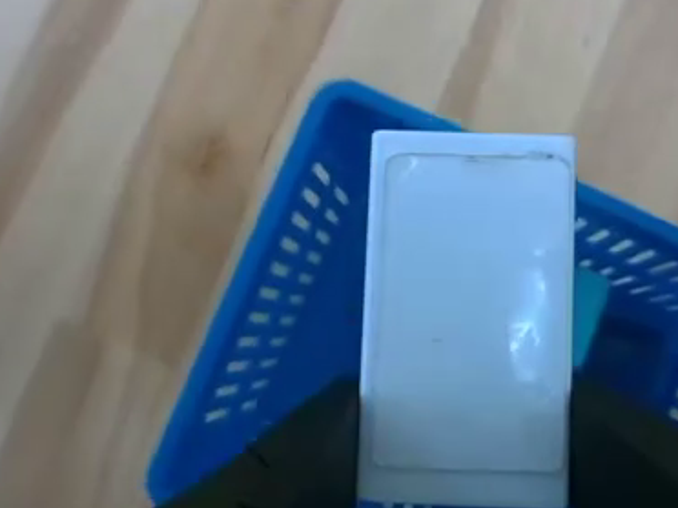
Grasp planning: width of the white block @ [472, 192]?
3.3 cm

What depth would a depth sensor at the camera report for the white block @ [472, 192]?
9.7 cm

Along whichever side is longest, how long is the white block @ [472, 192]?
6.0 cm

